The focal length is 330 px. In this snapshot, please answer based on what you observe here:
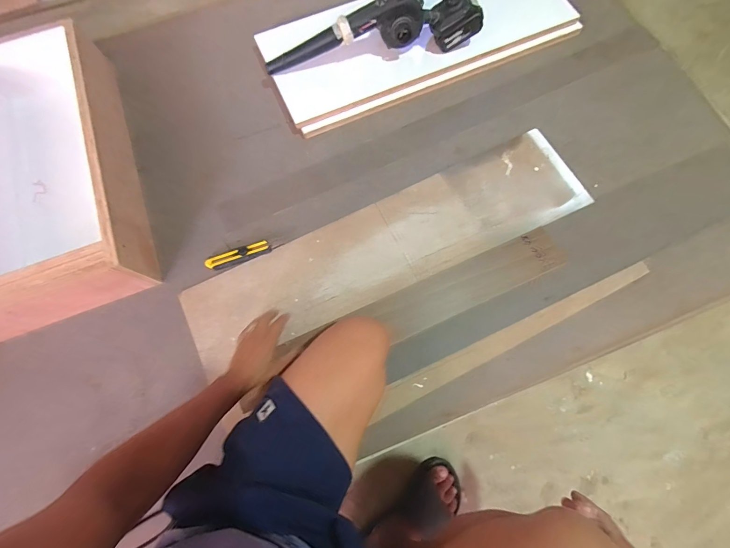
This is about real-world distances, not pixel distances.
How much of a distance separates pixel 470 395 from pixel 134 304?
70.4 centimetres

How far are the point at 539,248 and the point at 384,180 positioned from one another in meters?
0.371

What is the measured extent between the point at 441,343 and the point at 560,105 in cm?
68.8

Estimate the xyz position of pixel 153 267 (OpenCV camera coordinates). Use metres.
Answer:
(-0.449, -0.013, 0.692)

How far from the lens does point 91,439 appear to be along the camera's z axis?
60.4cm

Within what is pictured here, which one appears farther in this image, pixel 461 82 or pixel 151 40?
pixel 151 40

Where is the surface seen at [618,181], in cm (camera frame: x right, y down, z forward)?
(59.0, -21.5, 75.8)

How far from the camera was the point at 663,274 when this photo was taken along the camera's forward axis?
2.269 ft

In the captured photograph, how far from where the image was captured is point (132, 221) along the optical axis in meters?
0.680

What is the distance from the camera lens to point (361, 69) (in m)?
0.809

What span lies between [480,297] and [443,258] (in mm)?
112

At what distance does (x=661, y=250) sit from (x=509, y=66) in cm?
57.0

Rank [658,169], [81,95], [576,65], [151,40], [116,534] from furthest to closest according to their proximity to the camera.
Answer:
[151,40] > [576,65] > [658,169] > [81,95] > [116,534]

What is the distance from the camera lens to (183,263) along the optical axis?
0.709 meters

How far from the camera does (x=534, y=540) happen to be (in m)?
0.304

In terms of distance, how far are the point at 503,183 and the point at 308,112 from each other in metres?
0.493

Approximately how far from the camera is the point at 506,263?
684 mm

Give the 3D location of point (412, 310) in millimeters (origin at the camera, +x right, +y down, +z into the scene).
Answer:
(95, 73, 655)

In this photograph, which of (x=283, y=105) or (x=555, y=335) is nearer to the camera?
(x=555, y=335)

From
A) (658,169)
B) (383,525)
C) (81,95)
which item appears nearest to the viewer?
(383,525)

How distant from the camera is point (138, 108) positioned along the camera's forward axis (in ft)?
2.940

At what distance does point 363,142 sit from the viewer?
2.560 feet

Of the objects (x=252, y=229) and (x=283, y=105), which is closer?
(x=252, y=229)
